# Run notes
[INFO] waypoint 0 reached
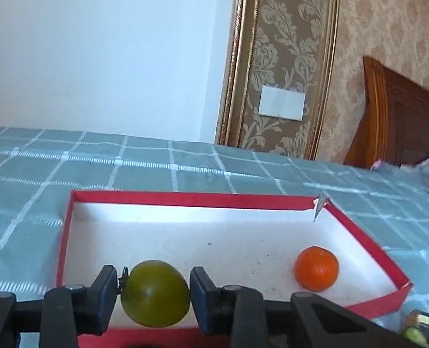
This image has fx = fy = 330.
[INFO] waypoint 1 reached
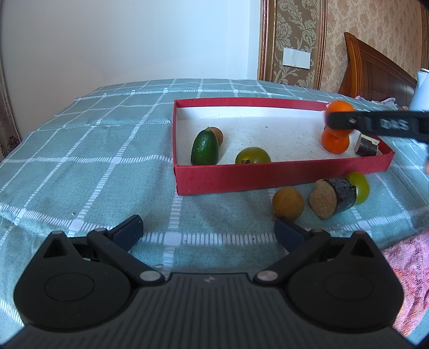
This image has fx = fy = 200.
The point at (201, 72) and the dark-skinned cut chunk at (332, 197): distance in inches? Roughly 32.5 in
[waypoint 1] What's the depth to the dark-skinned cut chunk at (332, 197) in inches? Roughly 5.7 in
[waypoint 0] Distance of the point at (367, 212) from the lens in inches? Roughly 20.3 in
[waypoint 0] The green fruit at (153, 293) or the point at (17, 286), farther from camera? The point at (17, 286)
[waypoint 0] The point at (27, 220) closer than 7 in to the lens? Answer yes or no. No
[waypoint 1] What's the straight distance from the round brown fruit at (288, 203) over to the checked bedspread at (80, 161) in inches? Roughly 9.9 in
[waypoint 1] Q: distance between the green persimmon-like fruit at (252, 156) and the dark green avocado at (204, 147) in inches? Roughly 2.0 in
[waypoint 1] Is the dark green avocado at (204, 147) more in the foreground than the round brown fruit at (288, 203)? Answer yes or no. No
